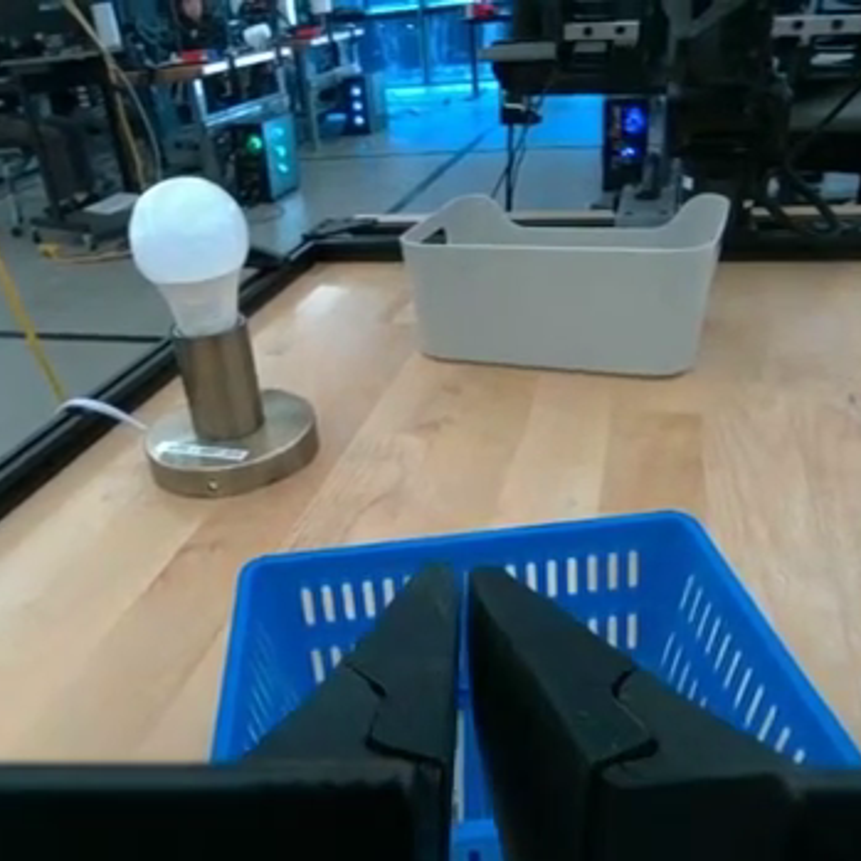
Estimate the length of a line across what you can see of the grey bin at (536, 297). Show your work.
Real size ~ 18.0 cm
Edge pixels: (413, 286), (709, 286)
Size in pixels = 709 - 413 = 296 px
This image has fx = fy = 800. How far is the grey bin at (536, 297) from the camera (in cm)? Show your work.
Distance = focal length * real size / size in pixels = 800 * 18.0 / 296 = 48.6 cm
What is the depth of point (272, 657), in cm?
26.3
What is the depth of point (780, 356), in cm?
50.3
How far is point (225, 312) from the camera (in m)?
0.410
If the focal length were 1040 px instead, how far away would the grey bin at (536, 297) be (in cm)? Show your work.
Distance = focal length * real size / size in pixels = 1040 * 18.0 / 296 = 63.2 cm
